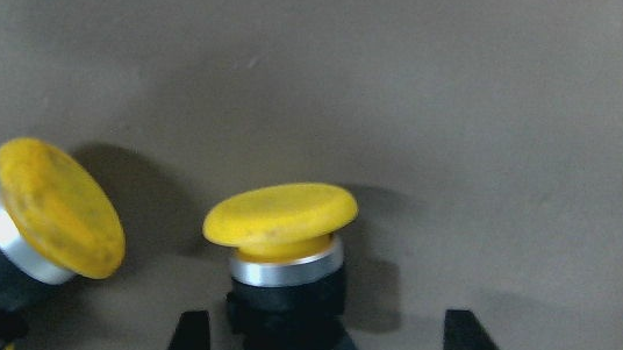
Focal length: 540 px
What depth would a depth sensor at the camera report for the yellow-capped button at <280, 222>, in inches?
Roughly 5.0 inches.
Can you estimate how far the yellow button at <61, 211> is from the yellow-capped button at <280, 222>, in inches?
Roughly 1.9 inches.
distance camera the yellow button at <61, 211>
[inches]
Roughly 4.5 inches.
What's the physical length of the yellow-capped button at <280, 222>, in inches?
Roughly 1.5 inches.
